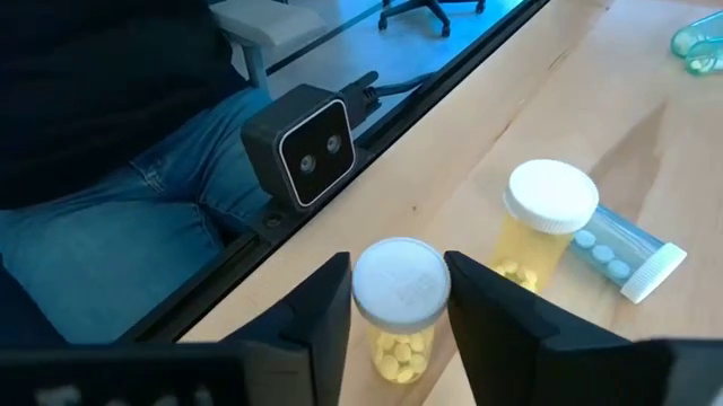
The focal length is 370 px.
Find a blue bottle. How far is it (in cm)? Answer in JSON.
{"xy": [621, 250], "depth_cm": 14.8}
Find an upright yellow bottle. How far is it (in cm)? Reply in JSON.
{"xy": [400, 310], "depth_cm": 9.2}
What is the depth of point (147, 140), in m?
0.40
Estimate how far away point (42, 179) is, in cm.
36.4
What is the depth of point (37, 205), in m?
0.40
